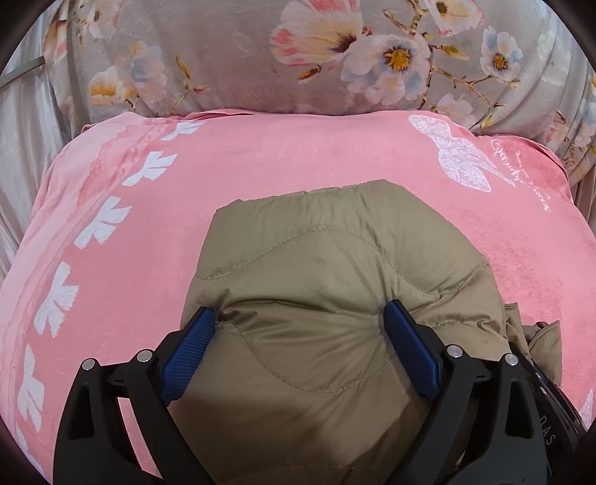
what is distance of pixel (427, 309) to the camera
I need it in m. A rough figure will do. Reply in plain English. Somewhere near 0.10 meters.
Work out whether the puffy tan jacket seen at (335, 299) or the pink blanket seen at (279, 157) is the more distant one. Reply in plain English. That would be the pink blanket.
Pixel (255, 432) or pixel (418, 90), which one's closer? Reply in plain English. It's pixel (255, 432).
Depth estimate for pixel (148, 155), please. I need it in m. A rough figure will do. Reply in plain English. 0.38 meters from the camera.
Going by depth from the camera, is pixel (292, 72) the nearer one relative to pixel (342, 179)? no
What's the spatial distance between the pink blanket seen at (279, 157) and pixel (418, 90), in m? A rough figure will do. Reply in plain English. Looks like 0.41 meters.
What distance separates pixel (291, 66) from the camera, in m? A rough figure will do. Reply in plain English. That's 0.37 meters.
Let me check the distance from the puffy tan jacket seen at (335, 299) to pixel (148, 155). I need it in m. A rough figure will do. Reply in plain English. About 0.48 meters.
